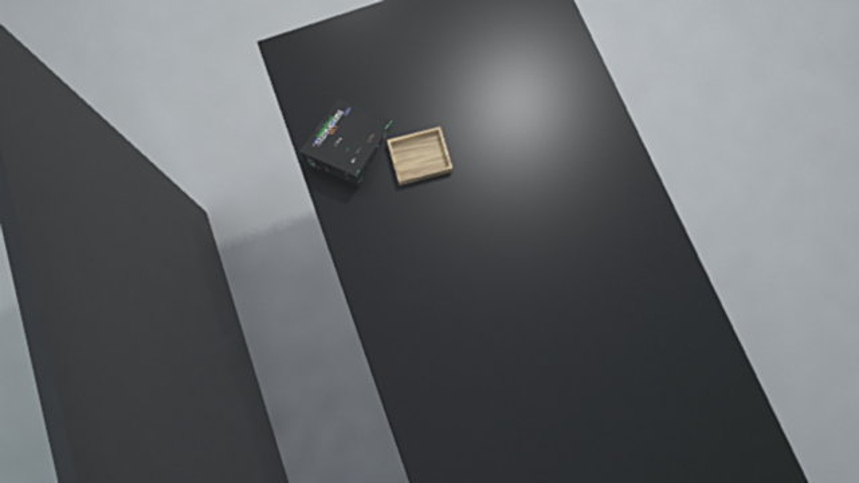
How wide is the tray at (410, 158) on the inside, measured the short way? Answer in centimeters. Approximately 7 cm.
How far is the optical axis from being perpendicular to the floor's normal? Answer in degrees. Approximately 76°.
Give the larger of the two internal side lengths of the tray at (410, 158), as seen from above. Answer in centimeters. Approximately 8 cm.
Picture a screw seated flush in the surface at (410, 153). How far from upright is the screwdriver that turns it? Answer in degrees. Approximately 0°.
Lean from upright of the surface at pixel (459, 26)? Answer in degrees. Approximately 90°.
